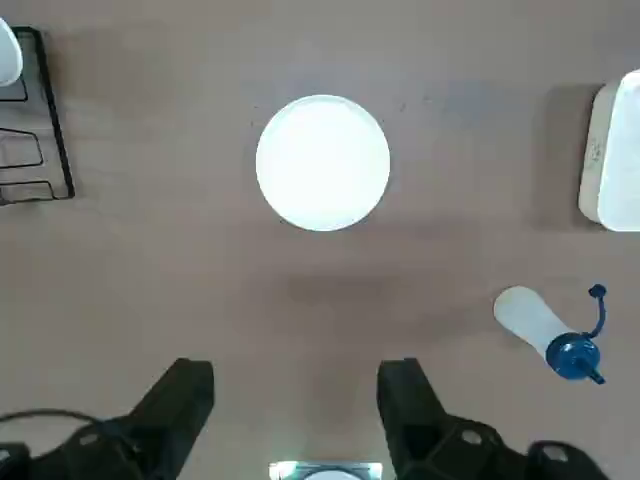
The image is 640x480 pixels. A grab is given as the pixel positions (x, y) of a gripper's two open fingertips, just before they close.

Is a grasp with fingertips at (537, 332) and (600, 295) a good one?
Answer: No

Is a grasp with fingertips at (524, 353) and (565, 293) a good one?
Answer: No

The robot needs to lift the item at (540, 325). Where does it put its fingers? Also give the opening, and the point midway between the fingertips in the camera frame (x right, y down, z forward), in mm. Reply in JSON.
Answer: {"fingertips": [[542, 365], [606, 330]], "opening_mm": 81, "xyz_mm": [293, 122, 447]}

